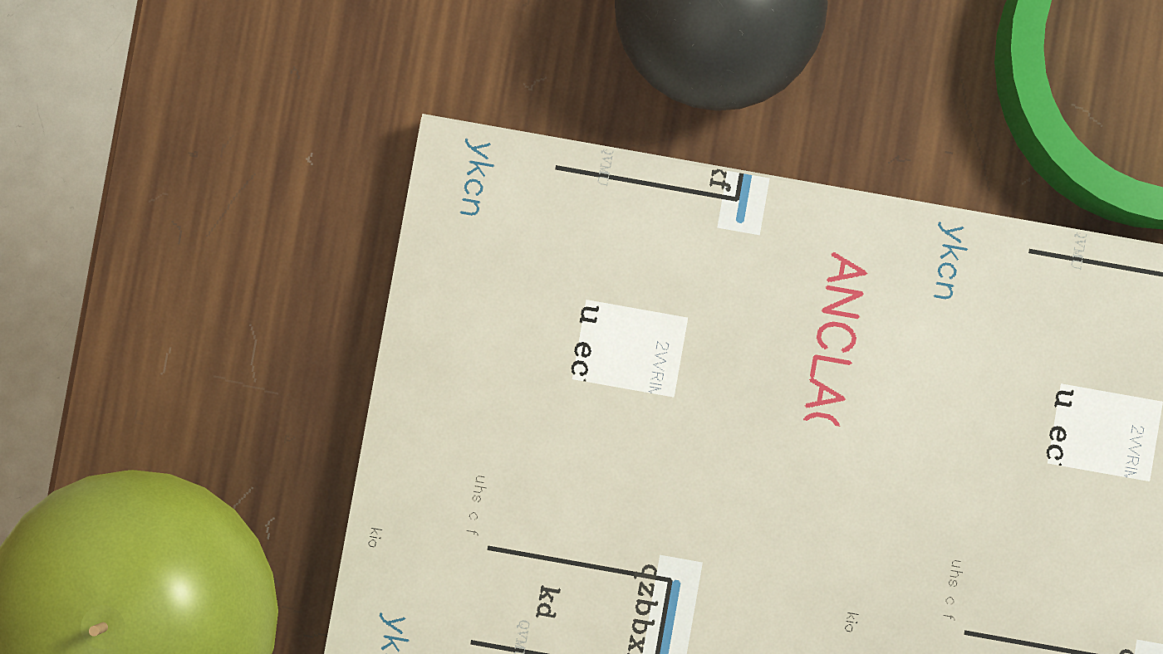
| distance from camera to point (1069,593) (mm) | 608 |
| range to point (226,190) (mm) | 629 |
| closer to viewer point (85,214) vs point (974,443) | point (974,443) |
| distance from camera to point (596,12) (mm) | 631 |
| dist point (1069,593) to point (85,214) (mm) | 818 |
